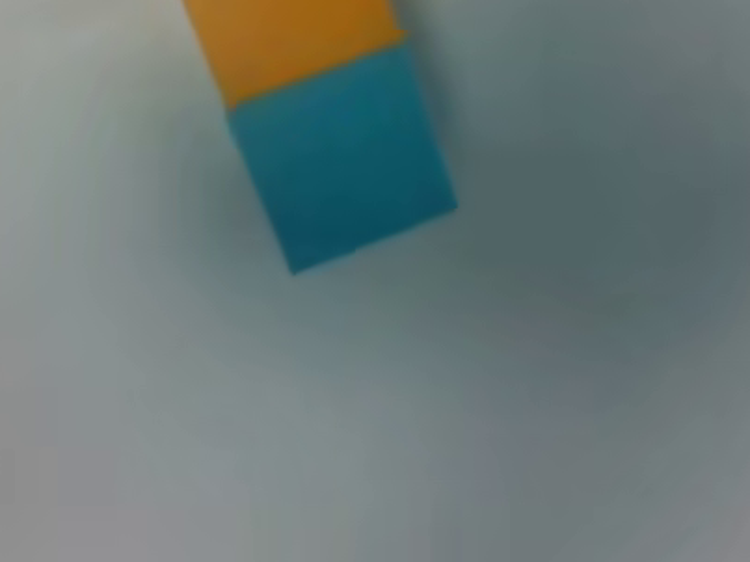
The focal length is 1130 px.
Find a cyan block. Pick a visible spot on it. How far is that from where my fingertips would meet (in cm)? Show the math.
Where the fingertips would meet: at (382, 402), depth ~ 12.0 cm
Cyan block: at (294, 136), depth ~ 25.1 cm
Forward = object depth - fingertip depth = 25.1 - 12.0 = 13.1 cm
Right of the fingertips ~ -1.7 cm
Down from the fingertips ~ -2.6 cm
Total distance = sqrt(forward**2 + right**2 + down**2) = sqrt(13.1**2 + (-1.7)**2 + (-2.6)**2) = 13.5 cm
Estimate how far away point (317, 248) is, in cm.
25.8
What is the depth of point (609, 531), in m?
0.309
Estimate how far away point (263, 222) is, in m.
0.273
